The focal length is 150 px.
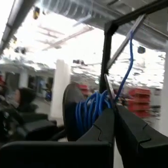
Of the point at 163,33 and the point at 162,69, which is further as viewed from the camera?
the point at 162,69

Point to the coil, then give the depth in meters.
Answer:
(84, 114), 0.118 meters

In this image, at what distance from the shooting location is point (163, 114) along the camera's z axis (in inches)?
130.64

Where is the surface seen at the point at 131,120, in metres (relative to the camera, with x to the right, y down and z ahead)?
(0.024, 0.019, 0.075)

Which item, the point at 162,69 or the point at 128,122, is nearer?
the point at 128,122

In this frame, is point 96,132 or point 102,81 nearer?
point 96,132

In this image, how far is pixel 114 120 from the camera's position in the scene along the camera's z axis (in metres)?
0.078

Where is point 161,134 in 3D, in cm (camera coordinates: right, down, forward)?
(3.3, 2.2, 6.1)

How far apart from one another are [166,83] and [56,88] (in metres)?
3.202

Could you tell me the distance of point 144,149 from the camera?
0.051 m

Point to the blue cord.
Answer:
(124, 79)

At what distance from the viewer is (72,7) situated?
2.474m

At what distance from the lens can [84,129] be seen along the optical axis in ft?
0.376

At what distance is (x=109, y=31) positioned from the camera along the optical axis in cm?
74.4

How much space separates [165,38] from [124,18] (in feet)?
10.446

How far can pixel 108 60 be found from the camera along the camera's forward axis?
2.476 ft

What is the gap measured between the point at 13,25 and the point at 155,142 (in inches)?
106.84

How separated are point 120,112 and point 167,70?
12.473 feet

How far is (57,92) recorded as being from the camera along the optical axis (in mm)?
4927
